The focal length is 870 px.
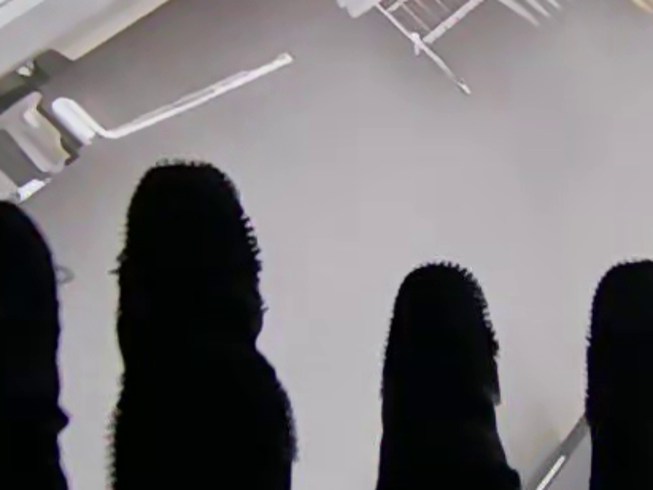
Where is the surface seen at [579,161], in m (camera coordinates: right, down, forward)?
(0.159, -0.052, 0.532)

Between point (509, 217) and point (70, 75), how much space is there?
256 millimetres

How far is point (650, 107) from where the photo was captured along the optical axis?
56.9cm

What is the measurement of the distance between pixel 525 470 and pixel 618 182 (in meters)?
0.195

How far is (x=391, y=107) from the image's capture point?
1.649ft

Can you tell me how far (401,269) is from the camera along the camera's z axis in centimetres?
47.2

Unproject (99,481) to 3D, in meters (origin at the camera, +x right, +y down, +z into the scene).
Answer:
(-0.104, 0.108, 0.410)

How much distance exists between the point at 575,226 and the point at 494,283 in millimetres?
72

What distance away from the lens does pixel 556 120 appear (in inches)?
21.12

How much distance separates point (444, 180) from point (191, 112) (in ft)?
0.483

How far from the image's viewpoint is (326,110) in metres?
0.492

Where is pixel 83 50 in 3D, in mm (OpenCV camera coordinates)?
(-129, -105, 471)

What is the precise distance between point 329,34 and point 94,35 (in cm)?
13.2

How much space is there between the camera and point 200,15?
1.618ft

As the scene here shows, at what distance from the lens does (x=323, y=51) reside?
50.3 cm

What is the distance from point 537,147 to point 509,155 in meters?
0.023

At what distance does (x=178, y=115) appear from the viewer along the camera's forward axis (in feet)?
1.544

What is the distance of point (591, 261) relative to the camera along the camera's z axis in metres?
0.512
